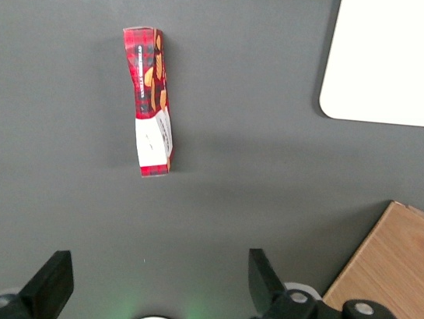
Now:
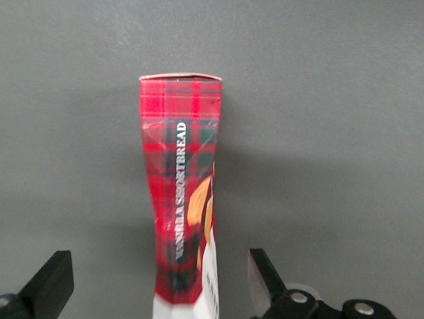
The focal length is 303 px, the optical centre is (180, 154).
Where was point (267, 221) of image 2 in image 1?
[195, 102]
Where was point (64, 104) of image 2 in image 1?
[88, 47]
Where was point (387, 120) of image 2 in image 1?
[249, 44]
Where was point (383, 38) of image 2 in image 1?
[242, 2]
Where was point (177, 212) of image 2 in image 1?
[140, 79]
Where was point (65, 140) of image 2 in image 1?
[90, 66]
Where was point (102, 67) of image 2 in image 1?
[105, 27]
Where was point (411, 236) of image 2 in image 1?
[269, 105]
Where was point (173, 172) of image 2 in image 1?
[138, 65]
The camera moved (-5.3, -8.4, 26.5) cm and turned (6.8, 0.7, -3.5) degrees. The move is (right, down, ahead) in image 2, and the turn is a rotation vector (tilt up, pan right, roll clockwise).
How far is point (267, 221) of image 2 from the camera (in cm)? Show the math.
Same point in image 1: (195, 102)
Lens distortion: small
With the camera's turn undone = (195, 102) rotated by (-6.8, -0.7, 3.5) degrees = (193, 139)
Parallax in y = 139 - 221 = -82 px
Pixels from centre = 139 - 154 = -15 px
Depth = (focal length · move down - pixels from centre · move ahead) / parallax = (303 · (-8.4) - (-15) · 26.5) / (-82) = (-2545.2 - (-397.5)) / (-82) = -2147.7 / (-82) = 26.2 cm
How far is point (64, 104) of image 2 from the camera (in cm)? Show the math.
Same point in image 1: (88, 47)
Lens distortion: small
With the camera's turn undone = (88, 47) rotated by (-6.8, -0.7, 3.5) degrees = (93, 80)
Parallax in x = 93 - 64 = 29 px
Pixels from centre = 93 - 180 = -87 px
Depth = (focal length · move right - pixels from centre · move ahead) / parallax = (303 · (-5.3) - (-87) · 26.5) / 29 = (-1605.9 - (-2305.5)) / 29 = 699.6 / 29 = 24.1 cm
